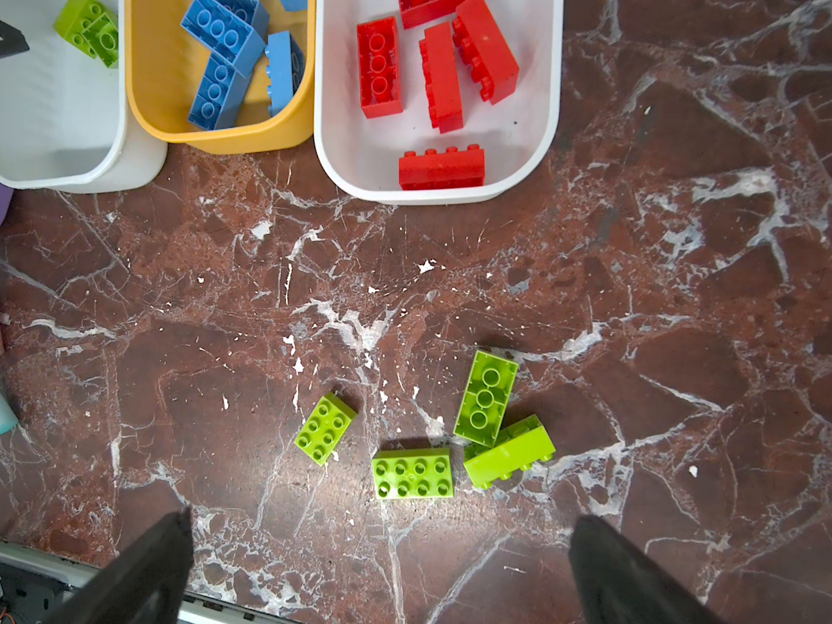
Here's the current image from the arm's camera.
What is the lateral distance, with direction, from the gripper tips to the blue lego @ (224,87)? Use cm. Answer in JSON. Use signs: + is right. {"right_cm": -13.0}
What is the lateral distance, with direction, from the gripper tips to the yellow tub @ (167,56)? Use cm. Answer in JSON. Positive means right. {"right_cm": -18.2}
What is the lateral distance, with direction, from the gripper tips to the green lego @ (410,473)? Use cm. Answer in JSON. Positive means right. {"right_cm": 3.1}
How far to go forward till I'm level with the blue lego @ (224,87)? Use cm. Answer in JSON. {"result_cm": 33.1}
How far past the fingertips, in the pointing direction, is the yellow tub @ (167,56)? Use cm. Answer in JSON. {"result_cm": 34.8}
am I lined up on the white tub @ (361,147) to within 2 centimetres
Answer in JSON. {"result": false}
